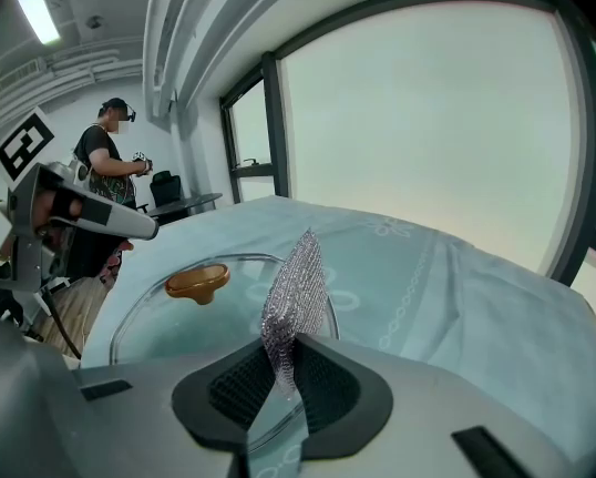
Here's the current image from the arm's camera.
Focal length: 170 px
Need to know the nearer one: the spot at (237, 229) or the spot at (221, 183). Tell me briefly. Looks like the spot at (237, 229).
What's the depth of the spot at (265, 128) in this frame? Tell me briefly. About 4.2ft from the camera.
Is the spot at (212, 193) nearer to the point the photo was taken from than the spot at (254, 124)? no
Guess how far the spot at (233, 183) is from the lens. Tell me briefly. Depth: 6.4ft.
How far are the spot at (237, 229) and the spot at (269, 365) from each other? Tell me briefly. 1.5ft
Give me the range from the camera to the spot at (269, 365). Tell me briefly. Estimated at 0.3ft.
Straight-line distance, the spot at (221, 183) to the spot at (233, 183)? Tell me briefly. Best guess: 0.5ft.
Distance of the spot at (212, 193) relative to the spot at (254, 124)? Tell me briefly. Roughly 3.0ft in a straight line.
